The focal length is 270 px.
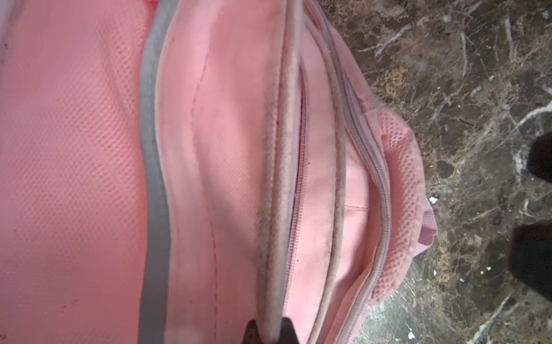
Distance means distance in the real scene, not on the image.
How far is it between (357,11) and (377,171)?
0.539 ft

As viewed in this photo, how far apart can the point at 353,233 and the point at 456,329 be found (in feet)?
0.521

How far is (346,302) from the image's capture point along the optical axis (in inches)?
7.13

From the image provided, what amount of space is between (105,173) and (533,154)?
17.3 centimetres

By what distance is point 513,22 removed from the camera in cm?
28.9

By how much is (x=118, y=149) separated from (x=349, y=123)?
0.134 meters

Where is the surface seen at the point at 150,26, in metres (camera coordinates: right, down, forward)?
(-0.052, -0.055, 0.112)

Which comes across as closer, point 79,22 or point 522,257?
point 522,257

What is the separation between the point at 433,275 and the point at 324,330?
136 millimetres

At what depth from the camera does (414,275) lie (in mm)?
250

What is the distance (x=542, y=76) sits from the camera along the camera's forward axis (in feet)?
0.942

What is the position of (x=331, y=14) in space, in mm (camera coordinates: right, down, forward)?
(53, -140, 264)

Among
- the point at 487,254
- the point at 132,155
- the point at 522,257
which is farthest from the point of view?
the point at 487,254

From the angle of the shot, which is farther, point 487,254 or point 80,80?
point 487,254

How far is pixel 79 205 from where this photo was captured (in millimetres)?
115

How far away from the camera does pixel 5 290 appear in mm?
118

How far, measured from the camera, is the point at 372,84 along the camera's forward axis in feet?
0.861

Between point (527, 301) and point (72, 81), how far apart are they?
386mm

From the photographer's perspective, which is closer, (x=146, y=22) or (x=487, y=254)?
(x=146, y=22)

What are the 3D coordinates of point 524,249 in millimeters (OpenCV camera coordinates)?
(66, 19, 74)

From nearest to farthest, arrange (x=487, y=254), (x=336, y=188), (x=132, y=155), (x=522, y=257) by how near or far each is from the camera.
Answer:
(x=522, y=257) → (x=132, y=155) → (x=336, y=188) → (x=487, y=254)

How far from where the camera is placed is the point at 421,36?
0.898 ft

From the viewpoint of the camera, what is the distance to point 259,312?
0.280ft
